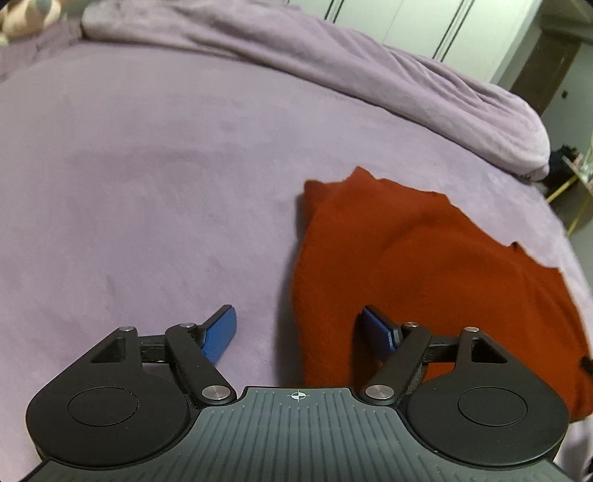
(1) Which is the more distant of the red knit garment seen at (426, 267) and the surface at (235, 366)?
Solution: the red knit garment seen at (426, 267)
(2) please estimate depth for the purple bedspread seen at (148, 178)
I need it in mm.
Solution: around 206 millimeters
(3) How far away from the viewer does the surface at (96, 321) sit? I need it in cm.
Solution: around 12.5 centimeters
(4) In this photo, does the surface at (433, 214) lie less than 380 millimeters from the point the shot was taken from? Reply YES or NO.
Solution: YES
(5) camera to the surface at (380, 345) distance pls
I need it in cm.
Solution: around 11.4 centimeters
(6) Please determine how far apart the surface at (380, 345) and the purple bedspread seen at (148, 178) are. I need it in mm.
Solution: around 213 millimeters
